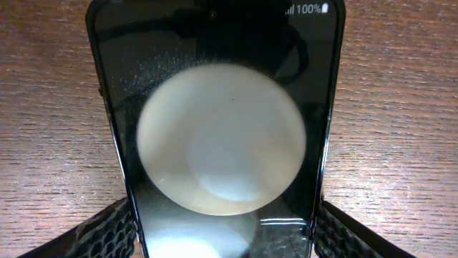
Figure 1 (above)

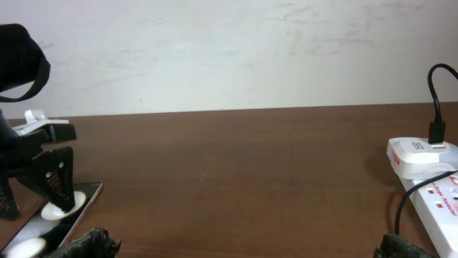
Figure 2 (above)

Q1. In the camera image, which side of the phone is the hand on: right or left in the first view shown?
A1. right

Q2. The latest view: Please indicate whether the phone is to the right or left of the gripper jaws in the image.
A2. left

